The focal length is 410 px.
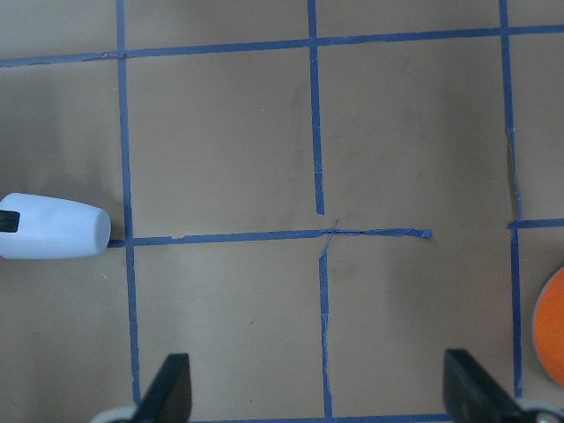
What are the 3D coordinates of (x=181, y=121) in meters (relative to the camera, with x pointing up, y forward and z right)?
(0.115, 0.513, -0.127)

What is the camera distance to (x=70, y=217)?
1.508ft

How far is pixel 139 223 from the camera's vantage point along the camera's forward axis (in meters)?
0.518

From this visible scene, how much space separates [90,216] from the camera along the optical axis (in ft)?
1.530

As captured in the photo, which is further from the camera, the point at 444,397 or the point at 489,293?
the point at 489,293

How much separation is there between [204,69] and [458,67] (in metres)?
0.313

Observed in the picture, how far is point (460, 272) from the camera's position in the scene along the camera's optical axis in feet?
1.660

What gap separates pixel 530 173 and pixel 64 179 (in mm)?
581

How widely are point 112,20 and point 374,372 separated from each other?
1.808ft

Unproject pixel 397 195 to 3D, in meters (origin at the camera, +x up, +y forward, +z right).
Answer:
(0.022, 0.506, 0.142)

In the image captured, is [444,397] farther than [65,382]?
No

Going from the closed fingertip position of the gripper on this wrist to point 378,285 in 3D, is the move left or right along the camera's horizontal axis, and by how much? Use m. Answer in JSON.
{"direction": "right", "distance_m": 0.107}

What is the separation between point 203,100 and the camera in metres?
0.511

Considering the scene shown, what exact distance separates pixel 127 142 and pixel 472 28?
1.475 feet

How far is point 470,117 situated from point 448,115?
0.085 ft

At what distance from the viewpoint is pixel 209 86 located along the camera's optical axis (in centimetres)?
51.1

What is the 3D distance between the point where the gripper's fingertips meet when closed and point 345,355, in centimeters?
37.8

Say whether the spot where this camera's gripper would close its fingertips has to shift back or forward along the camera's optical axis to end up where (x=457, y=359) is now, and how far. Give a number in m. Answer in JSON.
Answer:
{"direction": "back", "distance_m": 0.026}

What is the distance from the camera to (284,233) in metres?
0.512

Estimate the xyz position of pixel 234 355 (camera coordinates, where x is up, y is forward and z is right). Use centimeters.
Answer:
(-18.0, 51.7, -6.1)

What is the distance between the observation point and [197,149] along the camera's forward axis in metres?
0.513

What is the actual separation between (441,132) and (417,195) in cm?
8.2

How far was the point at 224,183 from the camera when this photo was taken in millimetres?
513

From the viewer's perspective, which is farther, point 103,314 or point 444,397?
point 103,314

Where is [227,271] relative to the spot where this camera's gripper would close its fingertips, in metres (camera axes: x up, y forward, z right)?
(-0.016, 0.355, -0.082)
